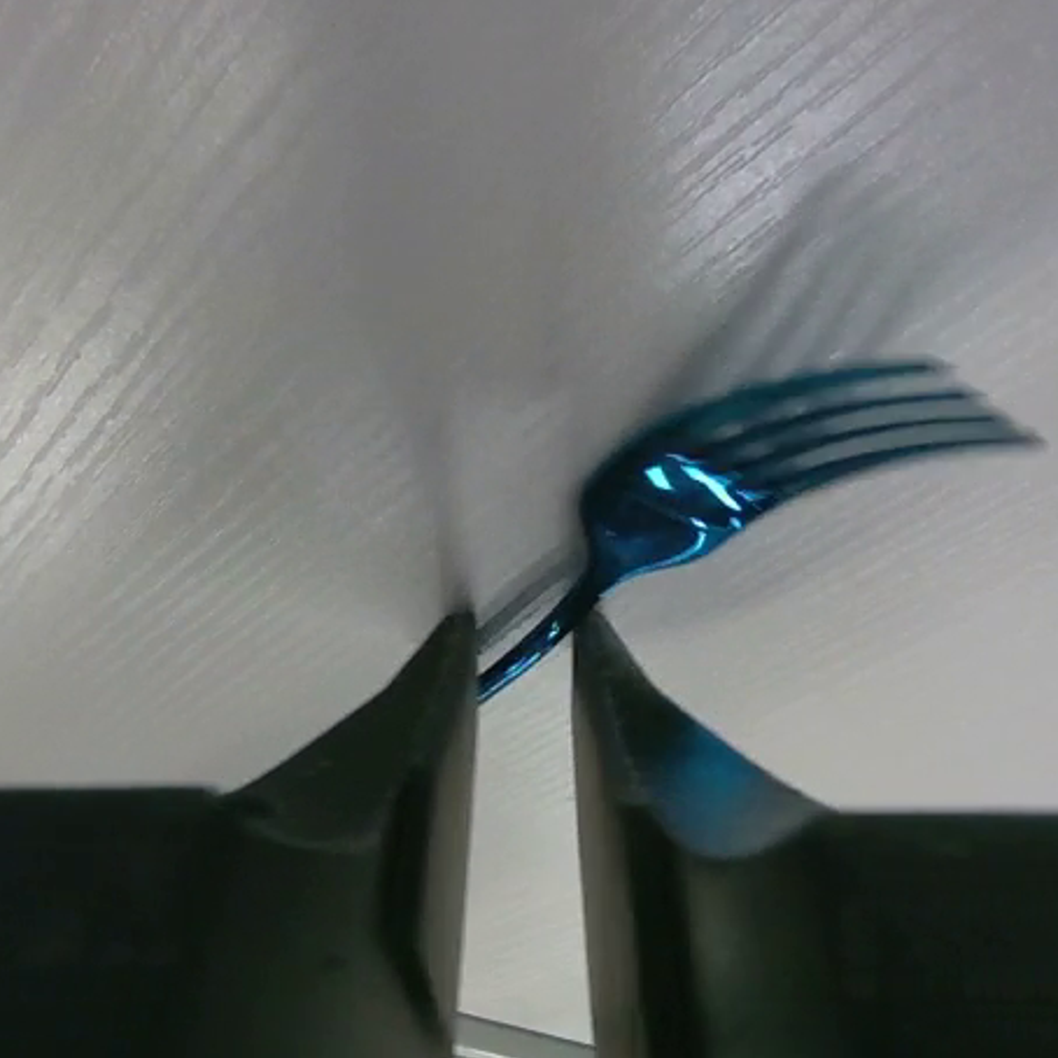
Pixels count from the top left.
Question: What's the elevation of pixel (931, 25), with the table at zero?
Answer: It's 0 millimeters up.

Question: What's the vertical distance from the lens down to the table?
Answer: The camera is at 86 millimeters.

